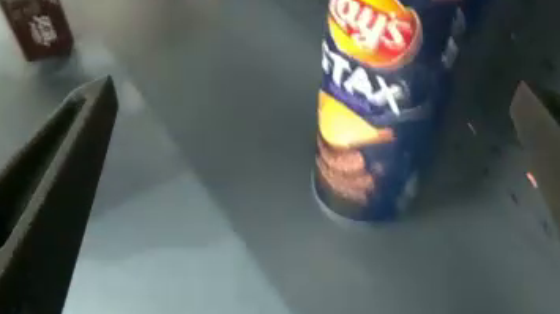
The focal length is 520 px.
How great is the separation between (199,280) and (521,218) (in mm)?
220

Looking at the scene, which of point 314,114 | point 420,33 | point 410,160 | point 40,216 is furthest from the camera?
point 314,114

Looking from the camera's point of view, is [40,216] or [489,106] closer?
[40,216]

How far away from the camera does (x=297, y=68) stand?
1.446 feet

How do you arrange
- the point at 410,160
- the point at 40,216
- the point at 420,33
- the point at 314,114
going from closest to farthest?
1. the point at 40,216
2. the point at 420,33
3. the point at 410,160
4. the point at 314,114

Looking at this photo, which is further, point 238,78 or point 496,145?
point 238,78

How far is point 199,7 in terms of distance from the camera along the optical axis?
48.7cm

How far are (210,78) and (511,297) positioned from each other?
0.276 metres

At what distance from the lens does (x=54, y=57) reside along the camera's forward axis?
43.9 cm

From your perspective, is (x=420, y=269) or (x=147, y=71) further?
(x=147, y=71)

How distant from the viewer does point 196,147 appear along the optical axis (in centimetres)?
39.0

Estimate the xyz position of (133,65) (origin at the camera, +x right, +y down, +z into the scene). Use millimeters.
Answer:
(-126, -79, 439)

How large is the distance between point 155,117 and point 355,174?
0.176 meters

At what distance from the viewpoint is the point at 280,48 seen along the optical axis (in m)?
0.455

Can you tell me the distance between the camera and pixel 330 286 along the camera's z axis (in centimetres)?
33.1

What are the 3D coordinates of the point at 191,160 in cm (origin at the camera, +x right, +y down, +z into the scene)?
(-6.5, 0.2, 38.3)

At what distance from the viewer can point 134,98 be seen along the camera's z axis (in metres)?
0.418

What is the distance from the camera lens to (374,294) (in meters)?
0.329

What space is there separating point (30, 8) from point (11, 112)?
8.4 cm

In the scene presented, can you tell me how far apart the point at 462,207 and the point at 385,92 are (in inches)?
5.98

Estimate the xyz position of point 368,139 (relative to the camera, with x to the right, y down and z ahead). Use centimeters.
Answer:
(4.9, -1.0, 28.5)

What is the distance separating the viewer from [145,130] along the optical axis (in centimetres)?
39.8

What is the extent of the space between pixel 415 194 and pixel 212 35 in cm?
22.9
